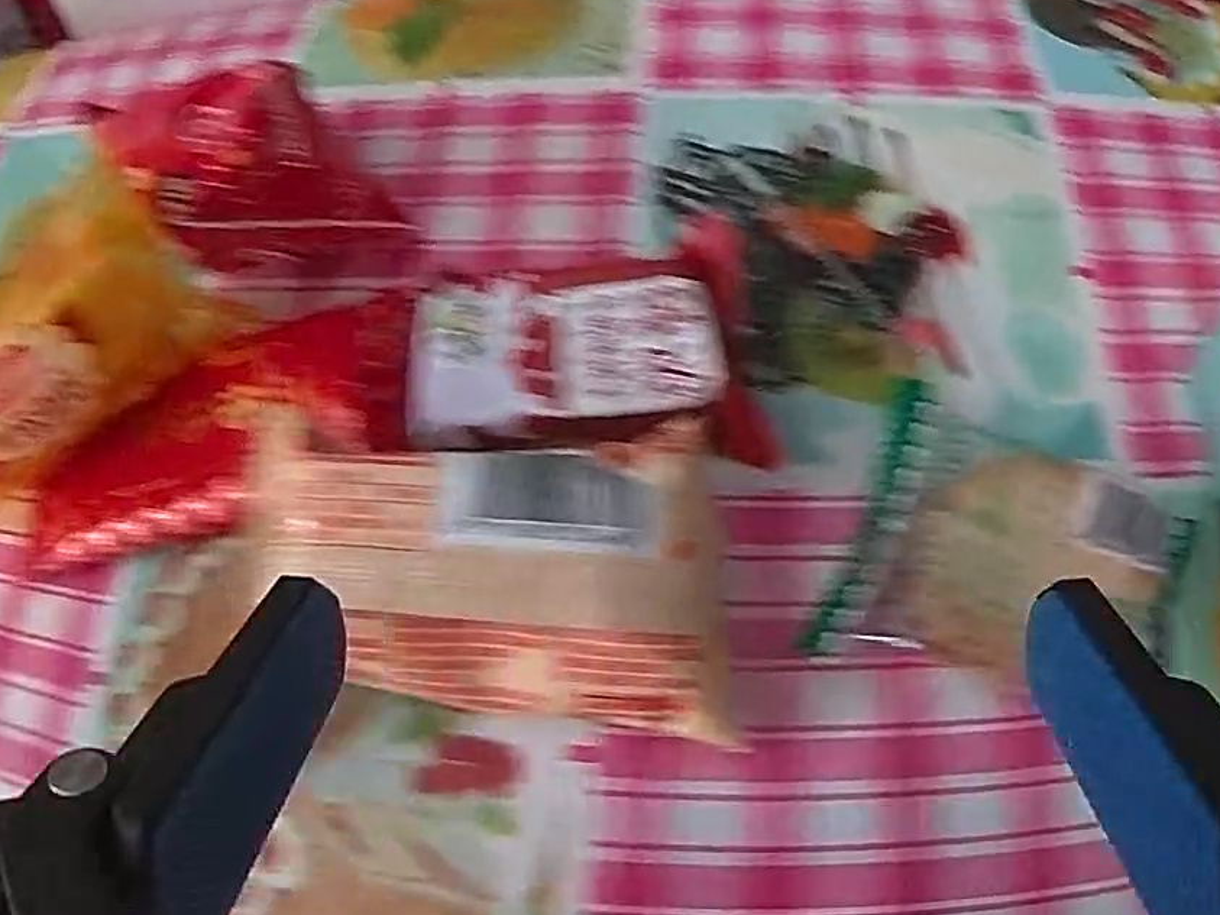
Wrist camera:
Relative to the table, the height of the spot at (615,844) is 0.0 centimetres.
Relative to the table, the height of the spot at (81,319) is 4.5 centimetres.
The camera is 18.0 centimetres above the table.
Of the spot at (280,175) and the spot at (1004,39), the spot at (1004,39) is lower.
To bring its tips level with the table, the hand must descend 5.2 centimetres.
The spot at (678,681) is 1.9 centimetres above the table.
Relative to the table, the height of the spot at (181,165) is 4.4 centimetres.
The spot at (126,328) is 3.5 centimetres above the table.
